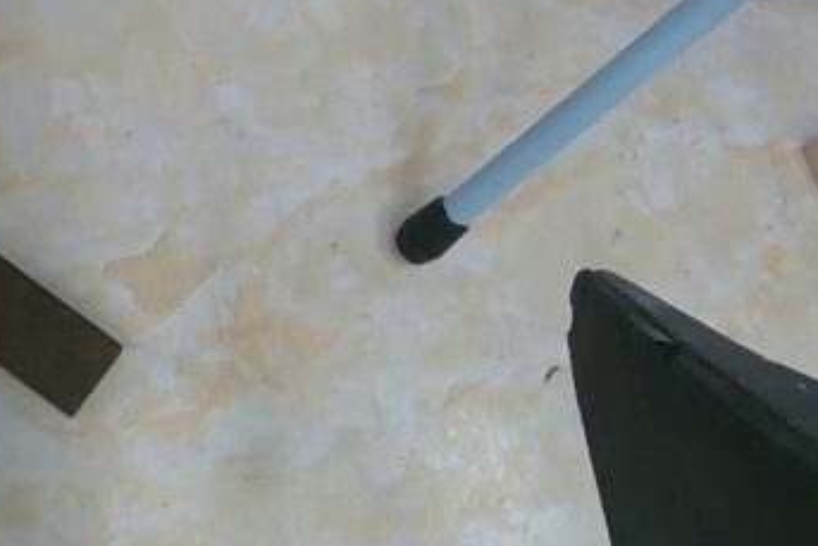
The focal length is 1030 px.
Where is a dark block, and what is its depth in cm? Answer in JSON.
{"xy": [39, 334], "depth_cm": 36.0}
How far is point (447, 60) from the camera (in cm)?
44.2
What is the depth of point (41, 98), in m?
0.40
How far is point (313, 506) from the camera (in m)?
0.37
